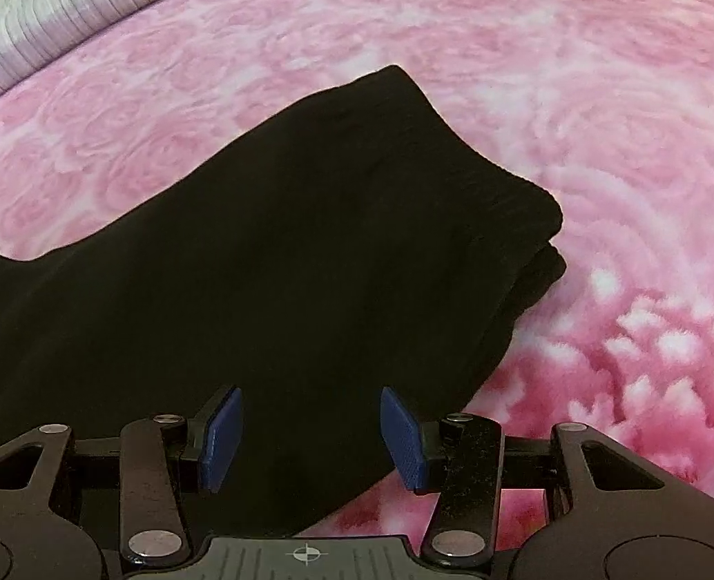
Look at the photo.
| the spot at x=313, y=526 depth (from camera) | 18 centimetres |
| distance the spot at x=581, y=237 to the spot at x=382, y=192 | 10 centimetres |
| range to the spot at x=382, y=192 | 22 centimetres |
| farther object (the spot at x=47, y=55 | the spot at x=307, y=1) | the spot at x=47, y=55 |
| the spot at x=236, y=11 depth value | 52 centimetres |
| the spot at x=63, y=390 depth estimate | 21 centimetres |
